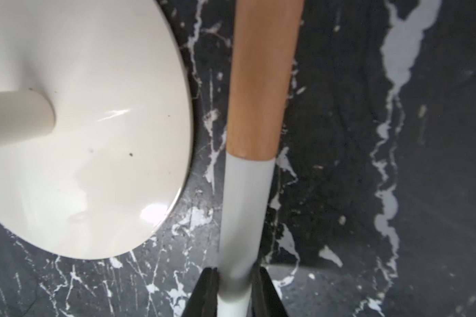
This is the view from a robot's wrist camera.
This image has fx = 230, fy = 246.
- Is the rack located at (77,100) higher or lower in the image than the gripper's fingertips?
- higher
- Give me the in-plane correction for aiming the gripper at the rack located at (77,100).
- 0.065 m to the left, then 0.062 m up
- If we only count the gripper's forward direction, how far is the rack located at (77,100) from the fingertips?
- about 0.029 m
